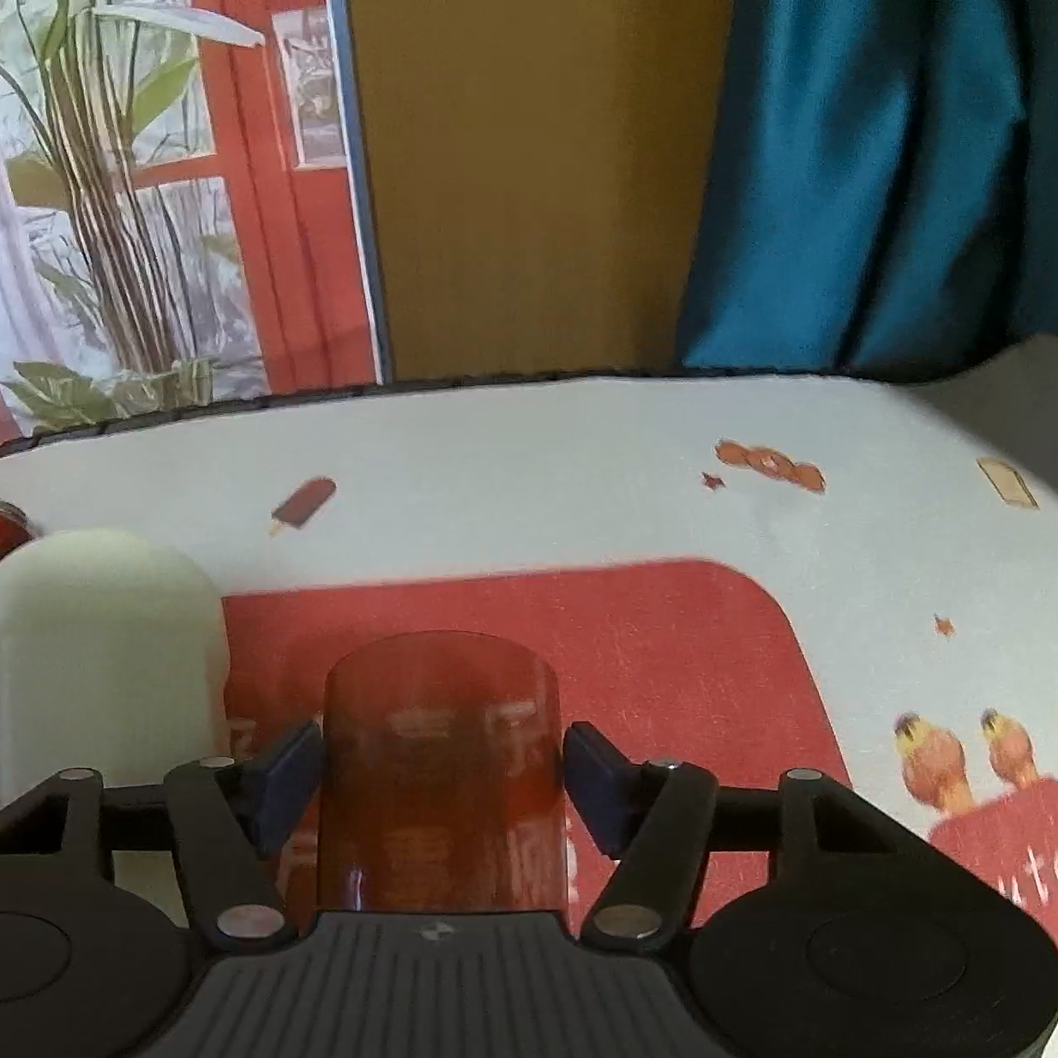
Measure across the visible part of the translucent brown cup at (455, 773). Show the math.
Physical size ≈ 5.4 cm
Opposite edges: (323, 768), (563, 778)
Size in pixels = √((563 − 323)² + (778 − 768)²) = 240 px
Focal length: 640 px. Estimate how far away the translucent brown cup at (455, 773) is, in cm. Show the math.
Distance from the camera = focal length × physical size ÷ size in pixels = 640 × 5.4 ÷ 240 = 14.4 cm
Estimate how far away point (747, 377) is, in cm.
35.9
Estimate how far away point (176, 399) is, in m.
0.568
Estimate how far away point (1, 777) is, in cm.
12.9
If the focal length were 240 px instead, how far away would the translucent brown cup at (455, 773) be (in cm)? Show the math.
Distance from the camera = focal length × physical size ÷ size in pixels = 240 × 5.4 ÷ 240 = 5.4 cm
